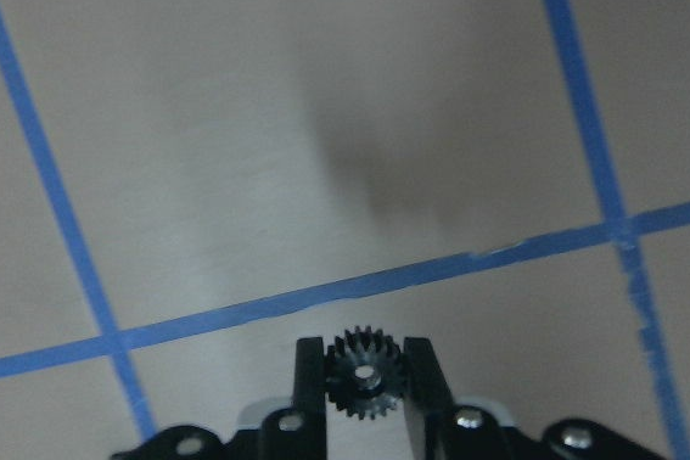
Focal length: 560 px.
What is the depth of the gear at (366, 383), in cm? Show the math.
Physical size: about 2.2 cm
Edge pixels: (366, 329), (366, 415)
Size in the image = 415 - 329 = 86 px
Depth = focal length * physical size / size in the image = 560 * 2.2 / 86 = 14.3 cm
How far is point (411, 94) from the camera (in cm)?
23.7
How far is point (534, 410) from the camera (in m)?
0.25
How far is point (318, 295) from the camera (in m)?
0.25
